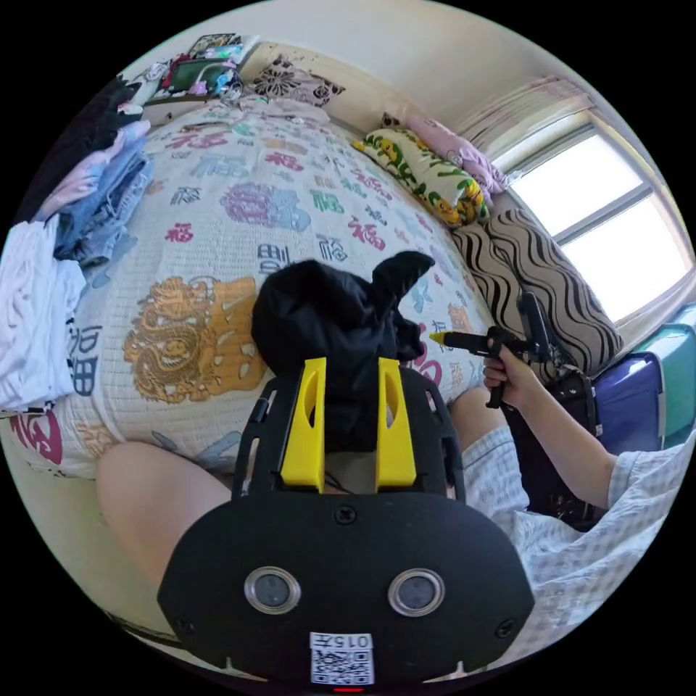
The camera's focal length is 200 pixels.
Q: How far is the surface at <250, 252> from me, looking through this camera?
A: 13.5 inches
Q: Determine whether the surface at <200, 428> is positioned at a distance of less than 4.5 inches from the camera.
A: No
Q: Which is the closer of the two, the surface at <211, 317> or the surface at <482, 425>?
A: The surface at <211, 317>
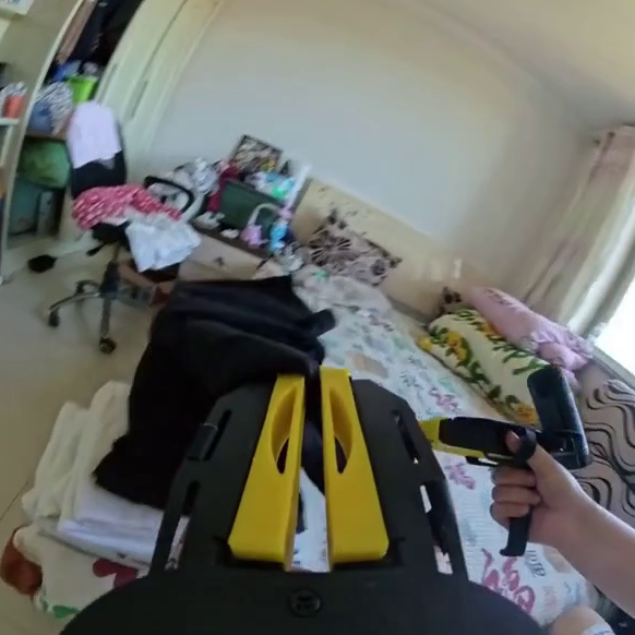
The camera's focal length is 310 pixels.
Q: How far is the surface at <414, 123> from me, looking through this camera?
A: 103.7 inches
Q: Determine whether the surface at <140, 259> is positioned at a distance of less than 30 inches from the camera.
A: No
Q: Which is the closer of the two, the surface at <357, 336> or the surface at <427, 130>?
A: The surface at <357, 336>
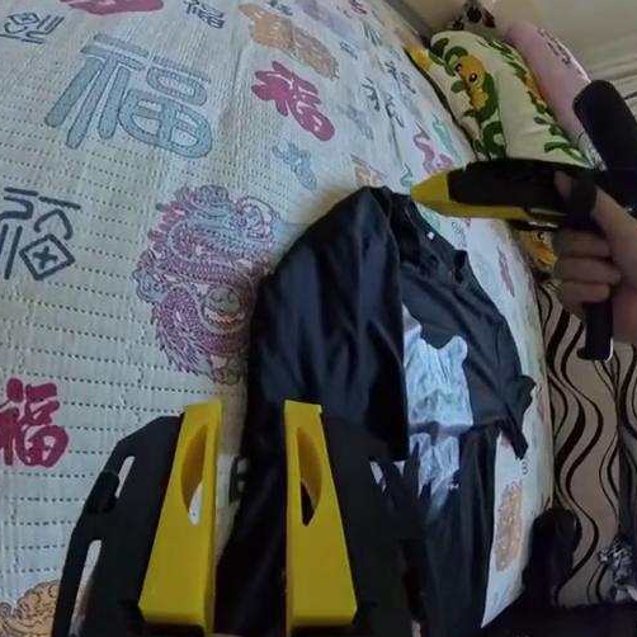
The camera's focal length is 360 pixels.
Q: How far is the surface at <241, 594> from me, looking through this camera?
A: 9.0 inches
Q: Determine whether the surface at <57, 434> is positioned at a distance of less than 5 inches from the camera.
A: No
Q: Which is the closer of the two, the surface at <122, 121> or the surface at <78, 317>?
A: The surface at <78, 317>
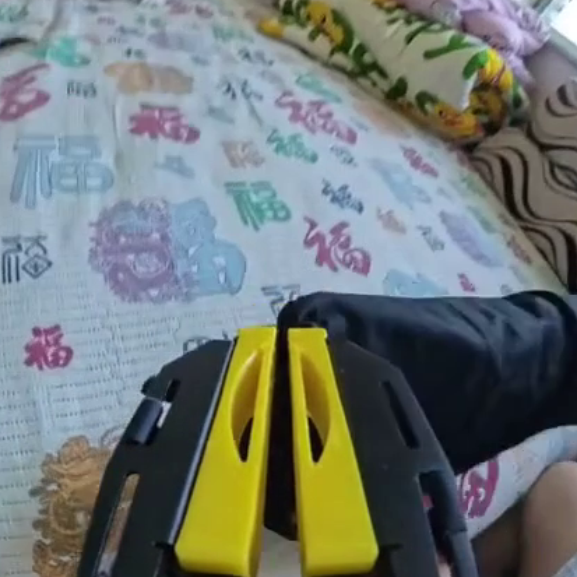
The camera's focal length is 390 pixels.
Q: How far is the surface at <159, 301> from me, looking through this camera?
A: 20.2 inches
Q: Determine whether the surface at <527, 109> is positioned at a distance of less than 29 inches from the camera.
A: No
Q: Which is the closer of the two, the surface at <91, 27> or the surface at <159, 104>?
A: The surface at <159, 104>
